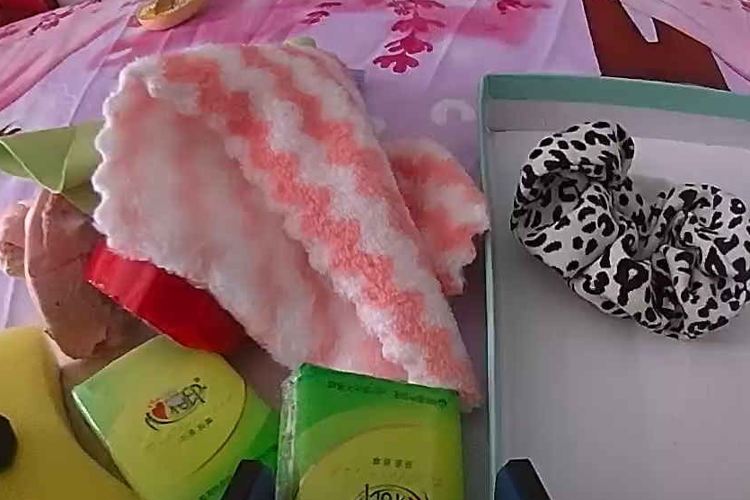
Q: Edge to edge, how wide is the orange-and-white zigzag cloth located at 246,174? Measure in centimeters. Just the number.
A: 6.8
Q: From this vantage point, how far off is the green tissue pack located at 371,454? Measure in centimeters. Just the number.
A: 12.0
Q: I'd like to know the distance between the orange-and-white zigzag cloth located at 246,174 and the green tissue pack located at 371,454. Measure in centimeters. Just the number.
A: 8.5
